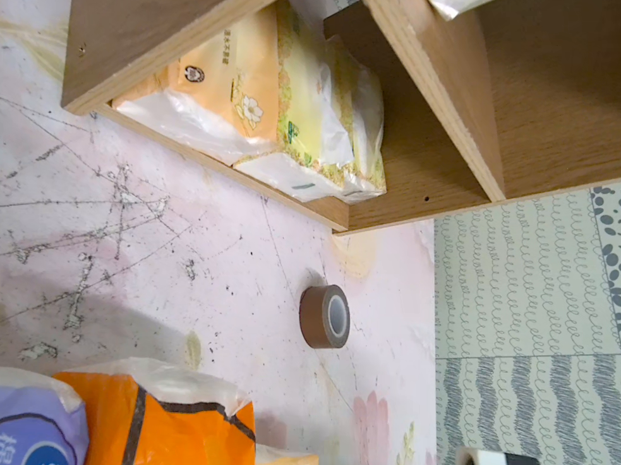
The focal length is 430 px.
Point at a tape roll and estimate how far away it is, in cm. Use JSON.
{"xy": [323, 301], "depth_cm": 39.1}
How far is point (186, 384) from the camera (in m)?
0.198
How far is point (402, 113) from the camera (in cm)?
44.8
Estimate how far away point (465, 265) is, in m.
0.858
